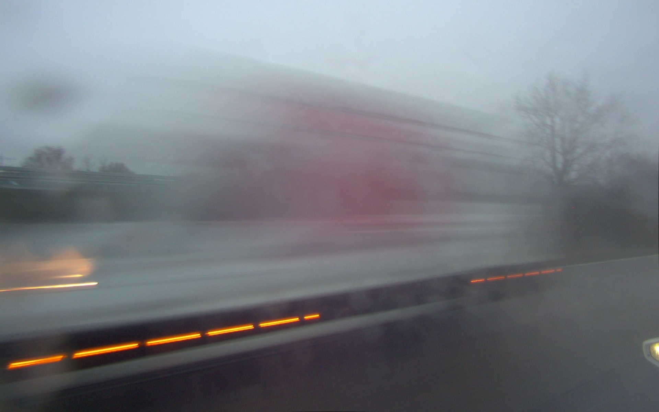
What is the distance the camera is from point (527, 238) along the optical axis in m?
4.46

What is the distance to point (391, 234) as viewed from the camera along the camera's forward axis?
3.30 metres

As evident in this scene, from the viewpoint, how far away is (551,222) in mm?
4739

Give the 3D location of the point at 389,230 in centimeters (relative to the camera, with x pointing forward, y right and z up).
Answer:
(329, 56, -21)

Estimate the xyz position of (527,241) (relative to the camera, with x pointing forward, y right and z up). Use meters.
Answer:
(4.46, 2.57, -0.42)

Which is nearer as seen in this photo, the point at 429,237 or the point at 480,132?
the point at 429,237

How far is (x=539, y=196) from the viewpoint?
15.0ft

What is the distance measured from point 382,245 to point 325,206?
1087 mm

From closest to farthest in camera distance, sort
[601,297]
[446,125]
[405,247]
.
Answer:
[405,247], [446,125], [601,297]

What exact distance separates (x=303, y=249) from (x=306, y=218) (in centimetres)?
36

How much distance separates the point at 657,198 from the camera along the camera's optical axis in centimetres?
2889

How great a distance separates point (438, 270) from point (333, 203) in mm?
1417

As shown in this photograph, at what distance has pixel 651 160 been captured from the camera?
28032 mm

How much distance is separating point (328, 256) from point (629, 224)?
29.1 metres

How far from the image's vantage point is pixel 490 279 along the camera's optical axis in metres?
4.09

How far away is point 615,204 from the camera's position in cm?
2366

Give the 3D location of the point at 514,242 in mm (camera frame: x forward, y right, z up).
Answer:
(4321, 2331, -421)

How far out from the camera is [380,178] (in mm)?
3298

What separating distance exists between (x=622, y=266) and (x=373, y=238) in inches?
395

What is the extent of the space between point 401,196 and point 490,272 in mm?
1634

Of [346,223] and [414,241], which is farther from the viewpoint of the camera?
[414,241]

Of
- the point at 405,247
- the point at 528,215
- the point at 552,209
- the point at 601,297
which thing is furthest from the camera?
the point at 601,297

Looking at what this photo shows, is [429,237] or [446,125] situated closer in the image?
[429,237]
